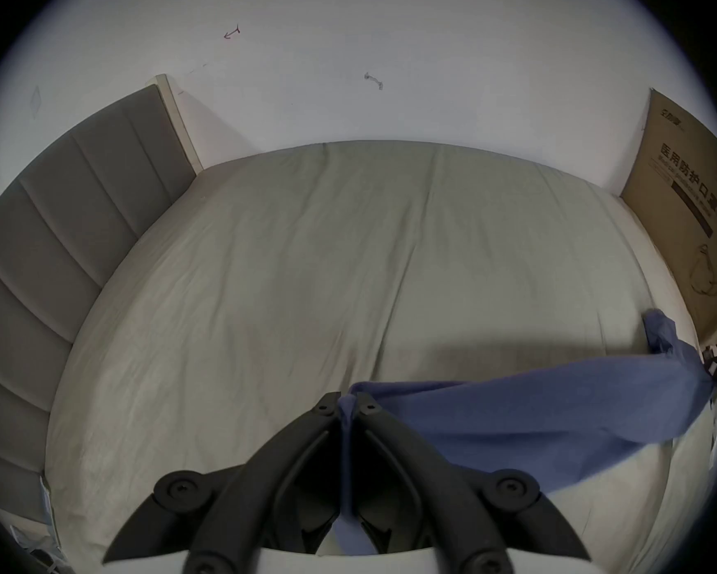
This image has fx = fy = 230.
The camera is separated from the point at 324,160 by 462mm.
The camera is separated from the point at 508,282 by 234mm.
The camera is separated from the point at 197,304 by 244mm.
The camera is separated from the point at 172,295 by 257mm.
The camera is separated from the point at 223,123 by 506mm.
The camera is separated from the point at 292,380 by 184mm.
The camera sees the point at 178,442 at a depth of 143mm.
